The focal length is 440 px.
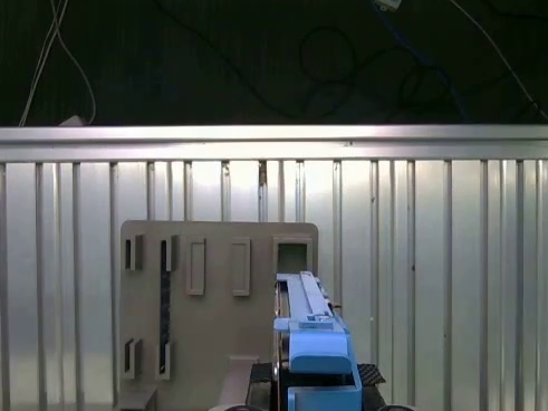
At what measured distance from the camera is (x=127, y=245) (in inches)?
17.68

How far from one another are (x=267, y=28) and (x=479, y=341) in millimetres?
1093

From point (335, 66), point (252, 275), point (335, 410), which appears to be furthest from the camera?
point (335, 66)

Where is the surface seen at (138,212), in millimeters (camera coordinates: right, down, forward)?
(-144, 8, 475)

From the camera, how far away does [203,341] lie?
1.526ft

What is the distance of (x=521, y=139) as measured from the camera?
1.538 feet

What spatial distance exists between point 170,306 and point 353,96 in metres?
1.00

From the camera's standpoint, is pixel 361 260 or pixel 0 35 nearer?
pixel 361 260

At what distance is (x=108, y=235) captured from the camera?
1.559 feet

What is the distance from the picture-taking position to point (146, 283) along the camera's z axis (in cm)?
46.6

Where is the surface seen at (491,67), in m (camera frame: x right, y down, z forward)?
(0.647, -0.409, 1.301)

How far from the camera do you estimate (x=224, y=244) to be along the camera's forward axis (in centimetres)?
46.4

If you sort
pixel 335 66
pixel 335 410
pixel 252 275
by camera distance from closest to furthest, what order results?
pixel 335 410 → pixel 252 275 → pixel 335 66

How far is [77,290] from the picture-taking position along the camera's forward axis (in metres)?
0.47

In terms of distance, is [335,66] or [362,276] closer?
[362,276]

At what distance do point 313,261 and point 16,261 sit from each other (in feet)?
1.04

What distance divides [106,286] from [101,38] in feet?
3.52

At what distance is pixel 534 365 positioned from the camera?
467 mm

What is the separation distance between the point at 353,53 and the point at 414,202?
3.090ft

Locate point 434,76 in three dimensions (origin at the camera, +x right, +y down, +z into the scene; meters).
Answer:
(0.475, -0.380, 1.300)

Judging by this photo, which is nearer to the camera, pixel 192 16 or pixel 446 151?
pixel 446 151

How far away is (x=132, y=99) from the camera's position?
51.74 inches

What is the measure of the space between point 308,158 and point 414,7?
41.31 inches
